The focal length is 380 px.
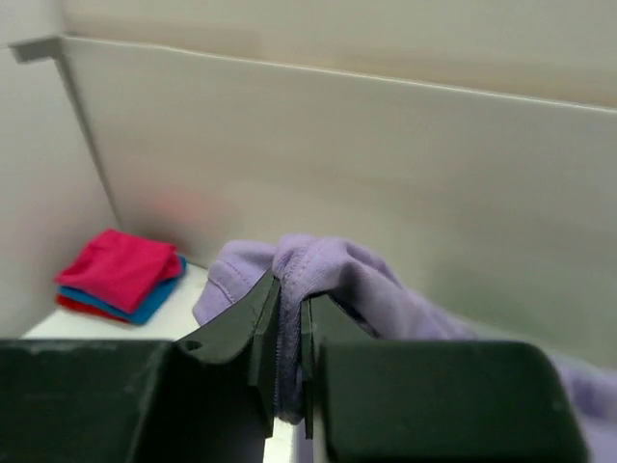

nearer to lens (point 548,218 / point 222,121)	point 548,218
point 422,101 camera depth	53.0 cm
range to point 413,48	51.6 cm
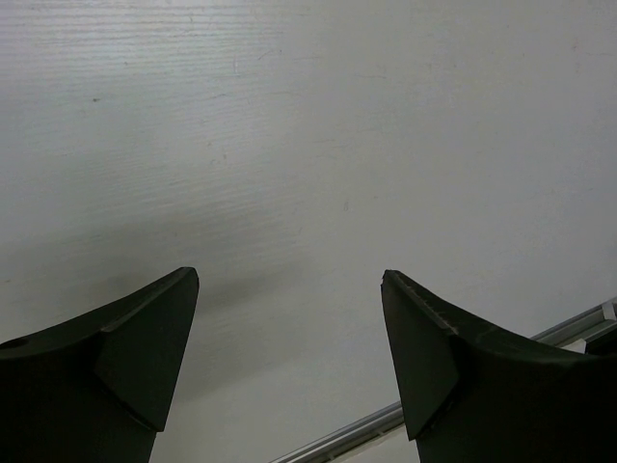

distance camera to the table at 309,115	25.2 cm
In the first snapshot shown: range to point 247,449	8.3 cm
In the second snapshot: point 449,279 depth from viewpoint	34.3 cm
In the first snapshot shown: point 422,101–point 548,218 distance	25.9 cm
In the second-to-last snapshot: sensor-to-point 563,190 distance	52.8 cm
